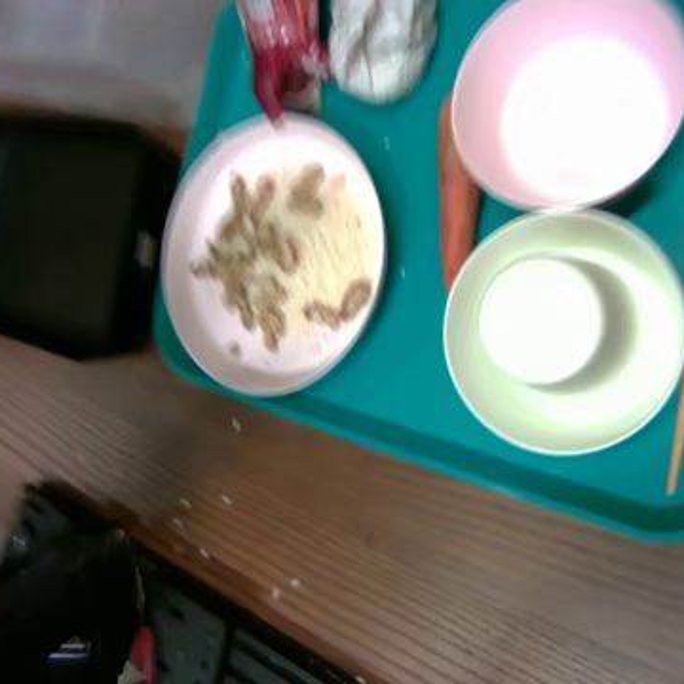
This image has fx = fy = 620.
Input: In tool terms, how much left/right and up/down until the tool tip points at the carrot @ 458,189? In cm, please. Leave out the unit. Use signs: + is left and up.
Output: -1.5, 0.3
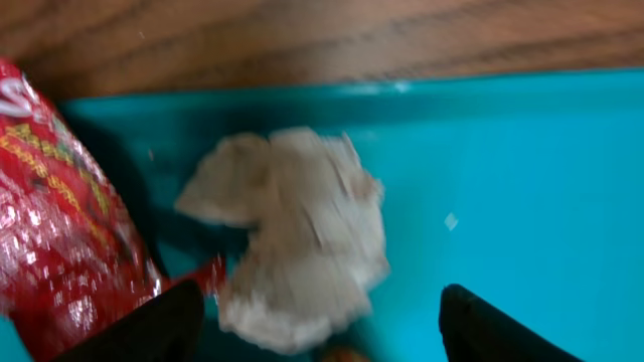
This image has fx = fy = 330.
Input: In tool terms, how much left/right and up/down until the tool tip points at the teal tray @ 508,152? In cm, please. Leave out the unit. Count left and up as positive.
Output: -8.1, 2.2
